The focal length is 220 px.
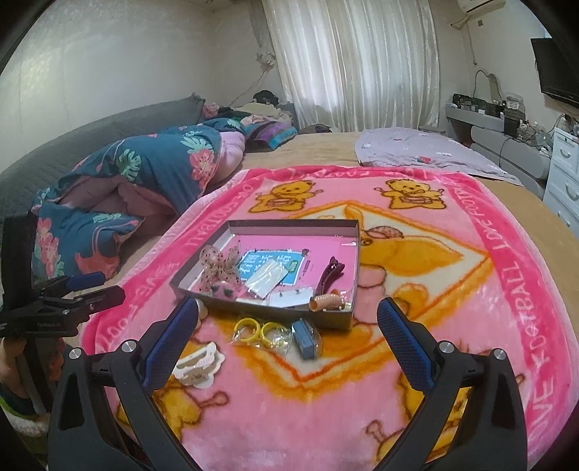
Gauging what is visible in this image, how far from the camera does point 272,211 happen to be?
1.933 feet

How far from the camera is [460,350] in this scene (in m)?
0.188

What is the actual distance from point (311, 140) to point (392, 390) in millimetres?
1468

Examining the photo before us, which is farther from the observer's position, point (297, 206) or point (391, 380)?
point (297, 206)

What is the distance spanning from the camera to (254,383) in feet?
0.711

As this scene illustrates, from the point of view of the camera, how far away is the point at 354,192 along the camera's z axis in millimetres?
607

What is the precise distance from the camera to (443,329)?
223mm

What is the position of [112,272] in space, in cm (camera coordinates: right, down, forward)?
(-49.1, 9.5, 47.6)

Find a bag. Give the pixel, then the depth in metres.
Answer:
(262,332), 0.270 metres

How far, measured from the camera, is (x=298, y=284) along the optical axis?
1.151 feet

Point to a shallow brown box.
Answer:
(353, 275)

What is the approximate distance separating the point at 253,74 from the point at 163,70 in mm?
1232

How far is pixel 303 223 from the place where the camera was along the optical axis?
461mm

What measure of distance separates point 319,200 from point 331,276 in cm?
30.8

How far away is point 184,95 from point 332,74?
5.569 feet

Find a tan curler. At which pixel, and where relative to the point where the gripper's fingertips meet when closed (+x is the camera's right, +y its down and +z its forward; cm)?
[326, 301], offset (4.6, 3.9, 12.8)

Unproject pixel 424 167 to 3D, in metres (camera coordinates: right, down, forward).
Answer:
(0.518, -0.267, 0.689)

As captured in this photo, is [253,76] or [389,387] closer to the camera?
[389,387]

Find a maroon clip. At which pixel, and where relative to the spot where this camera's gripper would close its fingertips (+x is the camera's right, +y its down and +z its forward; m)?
(328,277), offset (0.060, 0.022, 0.195)

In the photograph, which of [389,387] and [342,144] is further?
[342,144]

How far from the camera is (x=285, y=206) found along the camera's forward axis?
23.55 inches

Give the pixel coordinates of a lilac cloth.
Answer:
[427, 152]
